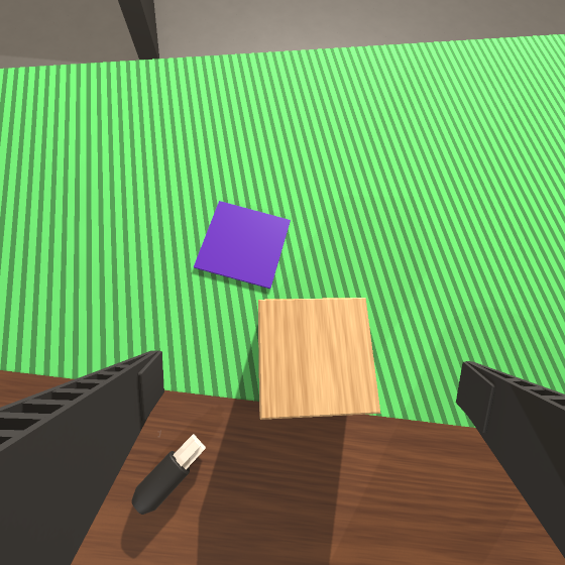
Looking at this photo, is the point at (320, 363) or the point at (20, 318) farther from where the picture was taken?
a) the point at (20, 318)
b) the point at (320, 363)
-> a
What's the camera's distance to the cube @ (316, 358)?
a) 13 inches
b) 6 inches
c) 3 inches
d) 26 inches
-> b
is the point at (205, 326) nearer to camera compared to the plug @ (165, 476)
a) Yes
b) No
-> b
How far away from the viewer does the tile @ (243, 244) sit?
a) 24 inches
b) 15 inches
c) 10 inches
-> c
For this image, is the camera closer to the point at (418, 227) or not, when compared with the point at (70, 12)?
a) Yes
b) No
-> a
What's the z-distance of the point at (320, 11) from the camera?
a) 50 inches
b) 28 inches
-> a
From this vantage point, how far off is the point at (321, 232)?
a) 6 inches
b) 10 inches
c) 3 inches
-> b
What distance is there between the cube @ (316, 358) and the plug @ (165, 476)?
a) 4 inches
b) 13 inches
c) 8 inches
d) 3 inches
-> a
